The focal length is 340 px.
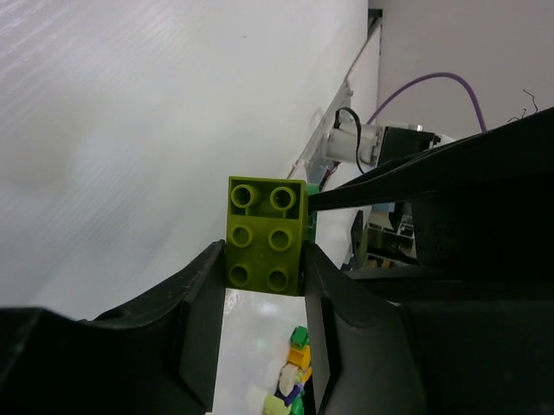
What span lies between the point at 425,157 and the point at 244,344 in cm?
38.7

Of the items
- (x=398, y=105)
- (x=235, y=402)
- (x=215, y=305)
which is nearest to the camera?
(x=215, y=305)

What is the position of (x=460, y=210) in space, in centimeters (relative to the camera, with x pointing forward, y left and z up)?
(15.9, -8.5, -0.1)

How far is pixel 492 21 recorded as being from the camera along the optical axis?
588mm

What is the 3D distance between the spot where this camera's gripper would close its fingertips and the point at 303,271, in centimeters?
2.1

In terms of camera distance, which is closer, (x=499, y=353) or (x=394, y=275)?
(x=499, y=353)

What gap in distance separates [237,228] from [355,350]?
9.3 centimetres

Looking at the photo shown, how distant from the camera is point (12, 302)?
0.569 feet

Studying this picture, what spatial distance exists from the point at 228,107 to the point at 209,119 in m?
0.030

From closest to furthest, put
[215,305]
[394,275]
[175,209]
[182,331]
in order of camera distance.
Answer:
[182,331]
[215,305]
[394,275]
[175,209]

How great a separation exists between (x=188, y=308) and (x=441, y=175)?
105mm

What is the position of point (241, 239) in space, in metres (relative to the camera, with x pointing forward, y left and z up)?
(0.138, 0.016, -0.013)

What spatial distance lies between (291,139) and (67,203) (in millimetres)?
295

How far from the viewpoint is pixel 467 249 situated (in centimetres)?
15.7

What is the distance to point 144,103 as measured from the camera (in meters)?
0.218

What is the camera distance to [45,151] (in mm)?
170

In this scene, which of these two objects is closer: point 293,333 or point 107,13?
point 107,13

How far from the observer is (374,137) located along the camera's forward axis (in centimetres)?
50.9

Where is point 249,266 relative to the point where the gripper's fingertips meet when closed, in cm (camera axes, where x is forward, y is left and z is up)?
(-1.1, 0.6, -0.5)

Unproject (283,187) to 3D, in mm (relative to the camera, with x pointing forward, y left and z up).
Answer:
(133, -1, 8)

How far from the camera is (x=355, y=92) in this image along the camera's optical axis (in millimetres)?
628

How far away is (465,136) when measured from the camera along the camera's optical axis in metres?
0.776

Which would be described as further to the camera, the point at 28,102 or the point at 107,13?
the point at 107,13

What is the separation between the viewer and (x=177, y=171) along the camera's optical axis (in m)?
0.262

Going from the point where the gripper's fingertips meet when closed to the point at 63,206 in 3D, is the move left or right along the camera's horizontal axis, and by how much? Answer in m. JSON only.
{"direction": "left", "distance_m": 0.113}

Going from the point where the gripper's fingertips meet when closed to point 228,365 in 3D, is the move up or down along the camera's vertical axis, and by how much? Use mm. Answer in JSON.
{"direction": "down", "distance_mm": 177}

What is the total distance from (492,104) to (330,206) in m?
0.719
